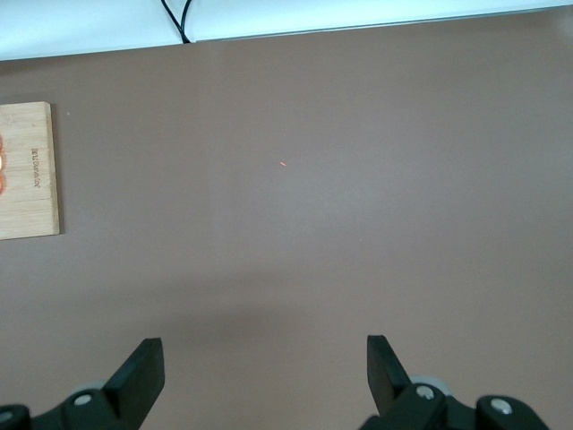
Looking through the camera, the surface at (62, 133) is about 62.6 cm away.
Along the camera's viewing axis, the surface at (211, 253) is 61.9 cm out.
As the crow flies, the surface at (62, 133) to the surface at (209, 119) is 26.9 cm.
The camera sees the surface at (406, 18) at a depth of 63.3 cm.
The distance from the camera to the surface at (126, 47) is 63.3 cm.
